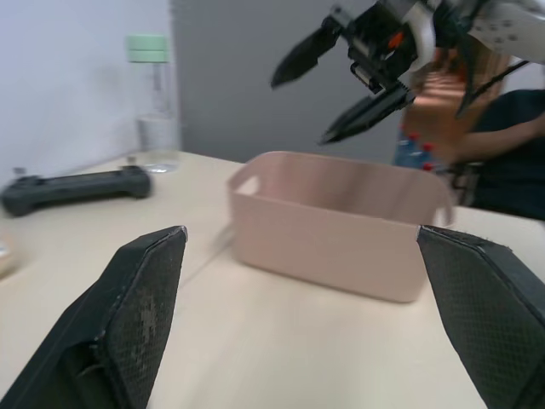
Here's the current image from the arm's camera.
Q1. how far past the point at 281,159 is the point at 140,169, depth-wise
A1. About 80 mm.

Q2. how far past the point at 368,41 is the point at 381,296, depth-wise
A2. About 60 mm.

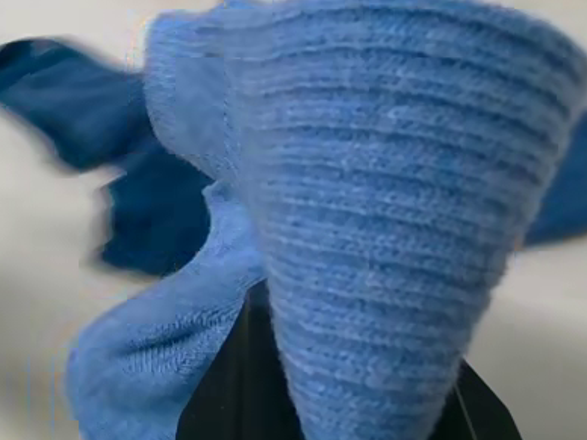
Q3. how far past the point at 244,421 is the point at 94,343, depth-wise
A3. About 49 mm.

